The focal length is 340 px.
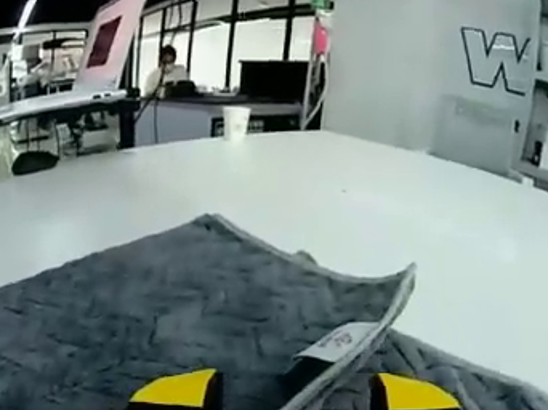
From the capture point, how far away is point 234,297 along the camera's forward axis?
8.59 inches

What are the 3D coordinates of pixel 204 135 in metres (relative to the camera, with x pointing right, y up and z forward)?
(-0.490, 0.492, 2.312)

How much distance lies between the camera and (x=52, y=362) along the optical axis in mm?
141

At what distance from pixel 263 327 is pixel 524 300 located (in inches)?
9.47

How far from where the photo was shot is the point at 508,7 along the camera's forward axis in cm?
175.3

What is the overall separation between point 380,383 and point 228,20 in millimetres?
5016

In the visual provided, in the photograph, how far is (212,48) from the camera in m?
4.573

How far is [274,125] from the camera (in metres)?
2.705

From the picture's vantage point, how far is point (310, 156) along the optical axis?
0.733 meters

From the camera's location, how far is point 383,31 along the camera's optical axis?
2309 mm

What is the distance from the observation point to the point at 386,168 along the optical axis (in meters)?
0.691

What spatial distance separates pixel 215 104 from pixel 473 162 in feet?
5.614

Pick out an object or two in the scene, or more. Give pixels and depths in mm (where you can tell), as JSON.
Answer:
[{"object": "wide white bench", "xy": [286, 215], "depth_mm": 390}, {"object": "grey plush textured towel", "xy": [61, 351], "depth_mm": 150}, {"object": "small white care label", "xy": [337, 341]}]

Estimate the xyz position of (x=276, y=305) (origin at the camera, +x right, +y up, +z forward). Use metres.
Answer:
(0.001, -0.065, 0.214)

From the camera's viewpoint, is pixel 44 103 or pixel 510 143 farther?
pixel 510 143

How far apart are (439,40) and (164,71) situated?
251.8cm

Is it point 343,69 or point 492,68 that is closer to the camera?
point 492,68

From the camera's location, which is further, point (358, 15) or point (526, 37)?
point (358, 15)
